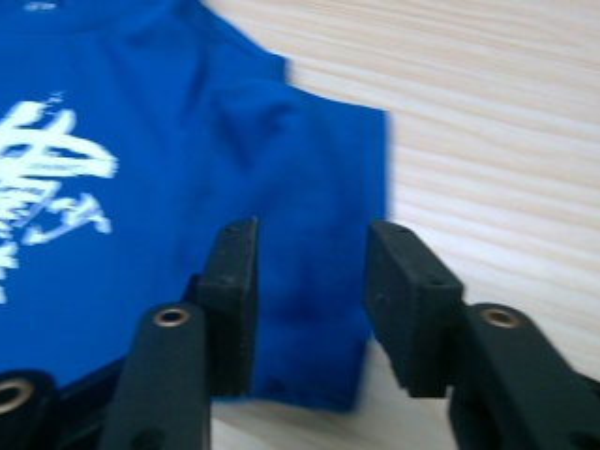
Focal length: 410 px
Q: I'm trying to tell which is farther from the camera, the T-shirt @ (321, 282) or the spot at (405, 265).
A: T-shirt @ (321, 282)
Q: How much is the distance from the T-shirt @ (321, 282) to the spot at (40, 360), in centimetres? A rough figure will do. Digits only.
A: 9
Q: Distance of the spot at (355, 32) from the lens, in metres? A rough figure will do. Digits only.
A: 0.20
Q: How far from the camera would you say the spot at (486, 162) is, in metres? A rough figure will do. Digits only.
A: 0.17
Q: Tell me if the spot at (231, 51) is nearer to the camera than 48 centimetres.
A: yes
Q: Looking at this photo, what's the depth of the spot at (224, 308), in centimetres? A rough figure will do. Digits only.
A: 7
